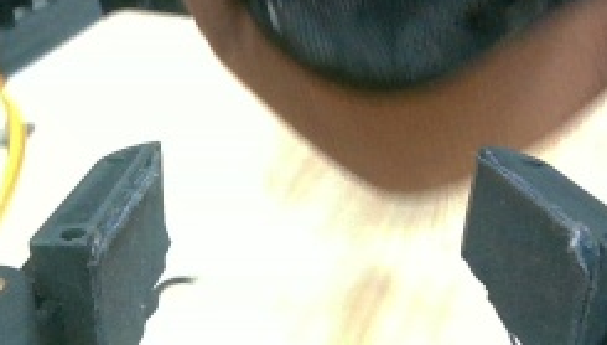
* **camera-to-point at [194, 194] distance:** 39.1 centimetres.
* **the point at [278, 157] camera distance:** 41.5 centimetres.
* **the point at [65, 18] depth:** 227.5 centimetres.
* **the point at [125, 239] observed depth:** 7.9 centimetres.
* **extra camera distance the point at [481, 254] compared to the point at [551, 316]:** 2.0 centimetres.
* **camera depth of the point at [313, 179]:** 39.3 centimetres.
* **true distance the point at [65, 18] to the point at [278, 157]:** 222.1 centimetres.
